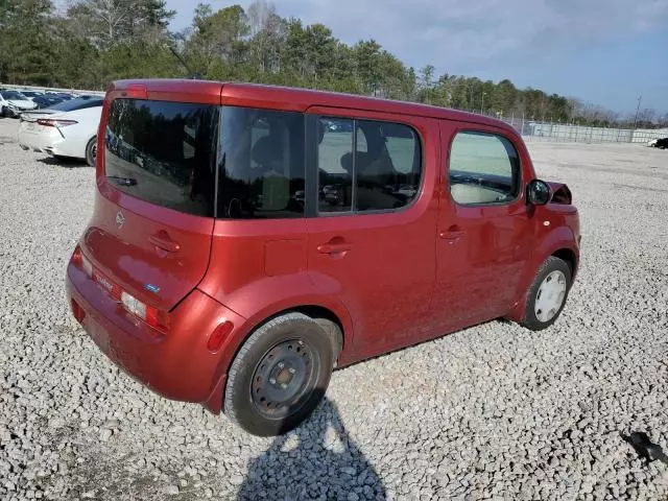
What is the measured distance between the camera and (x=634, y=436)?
3227 millimetres

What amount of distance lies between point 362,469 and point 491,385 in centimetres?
136

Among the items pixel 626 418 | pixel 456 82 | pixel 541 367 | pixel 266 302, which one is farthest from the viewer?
pixel 456 82

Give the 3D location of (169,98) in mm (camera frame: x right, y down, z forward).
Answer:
(-845, -780, 2766)

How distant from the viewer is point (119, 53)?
47.1 metres

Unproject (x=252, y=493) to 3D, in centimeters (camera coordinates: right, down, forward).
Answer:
(-40, 118, 262)

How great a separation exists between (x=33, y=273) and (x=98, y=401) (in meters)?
2.64

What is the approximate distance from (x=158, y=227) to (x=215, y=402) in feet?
3.09

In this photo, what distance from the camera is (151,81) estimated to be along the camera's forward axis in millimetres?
2963

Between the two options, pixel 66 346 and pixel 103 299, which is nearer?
pixel 103 299

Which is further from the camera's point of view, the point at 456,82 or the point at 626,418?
the point at 456,82

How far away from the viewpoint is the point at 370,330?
129 inches

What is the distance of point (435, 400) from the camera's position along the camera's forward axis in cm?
354

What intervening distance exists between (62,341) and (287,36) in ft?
227

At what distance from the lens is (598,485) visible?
284 cm

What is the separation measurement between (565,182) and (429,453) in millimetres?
14595

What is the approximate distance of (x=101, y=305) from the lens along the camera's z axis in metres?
2.98

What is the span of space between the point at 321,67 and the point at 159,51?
980 inches

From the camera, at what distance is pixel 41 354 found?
373 centimetres

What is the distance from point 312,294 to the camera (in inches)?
112

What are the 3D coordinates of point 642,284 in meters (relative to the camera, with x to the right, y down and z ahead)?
(3.61, 0.40, 6.30)

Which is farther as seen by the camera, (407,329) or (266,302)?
(407,329)

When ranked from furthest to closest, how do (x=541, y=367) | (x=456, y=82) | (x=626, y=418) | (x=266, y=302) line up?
(x=456, y=82) > (x=541, y=367) > (x=626, y=418) > (x=266, y=302)
